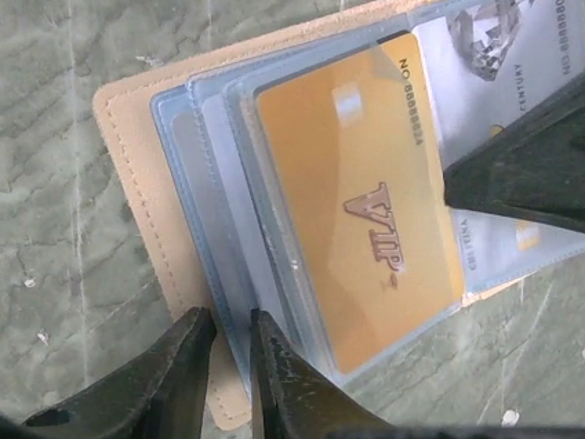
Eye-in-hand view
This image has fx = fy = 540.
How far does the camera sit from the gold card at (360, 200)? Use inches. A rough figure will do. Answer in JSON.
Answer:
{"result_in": 6}
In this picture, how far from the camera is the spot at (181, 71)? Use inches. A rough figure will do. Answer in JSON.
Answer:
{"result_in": 6}
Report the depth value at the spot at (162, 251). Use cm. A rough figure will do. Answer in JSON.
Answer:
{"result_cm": 14}
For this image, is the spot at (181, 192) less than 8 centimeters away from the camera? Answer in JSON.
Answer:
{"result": false}
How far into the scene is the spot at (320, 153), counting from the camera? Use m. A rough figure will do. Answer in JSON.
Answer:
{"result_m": 0.15}
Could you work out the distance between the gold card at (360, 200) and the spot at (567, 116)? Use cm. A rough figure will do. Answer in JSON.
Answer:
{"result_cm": 6}
